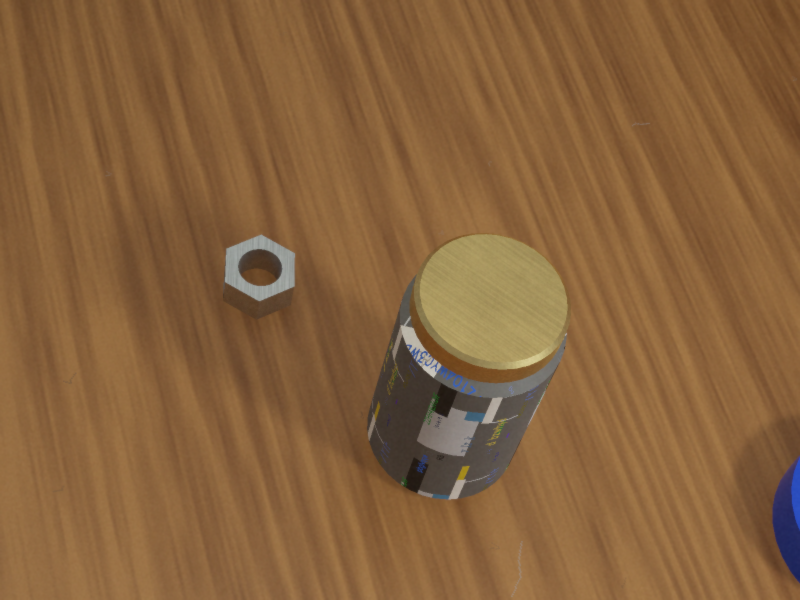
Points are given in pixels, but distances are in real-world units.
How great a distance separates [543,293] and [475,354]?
0.041 meters

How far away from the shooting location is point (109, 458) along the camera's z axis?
672 millimetres

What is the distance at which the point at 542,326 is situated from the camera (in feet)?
1.961

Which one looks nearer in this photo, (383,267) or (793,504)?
(793,504)

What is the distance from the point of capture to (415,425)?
2.087 ft

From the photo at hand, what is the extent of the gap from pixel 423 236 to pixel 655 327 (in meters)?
0.123

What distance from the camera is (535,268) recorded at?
612mm

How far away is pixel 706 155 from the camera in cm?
81.7

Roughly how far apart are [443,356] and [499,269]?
4.4 centimetres

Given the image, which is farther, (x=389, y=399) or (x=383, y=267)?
(x=383, y=267)

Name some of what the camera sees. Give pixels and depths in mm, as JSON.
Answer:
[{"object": "nut", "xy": [263, 259], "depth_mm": 729}]

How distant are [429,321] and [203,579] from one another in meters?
0.157

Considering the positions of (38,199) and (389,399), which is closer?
(389,399)

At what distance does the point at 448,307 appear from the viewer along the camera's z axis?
596 millimetres

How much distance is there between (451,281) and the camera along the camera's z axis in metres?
0.602

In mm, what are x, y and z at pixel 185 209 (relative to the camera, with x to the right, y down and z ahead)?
(-104, -44, 747)

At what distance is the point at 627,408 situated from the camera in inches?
28.62

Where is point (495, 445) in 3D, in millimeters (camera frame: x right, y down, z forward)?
(40, 61, 641)
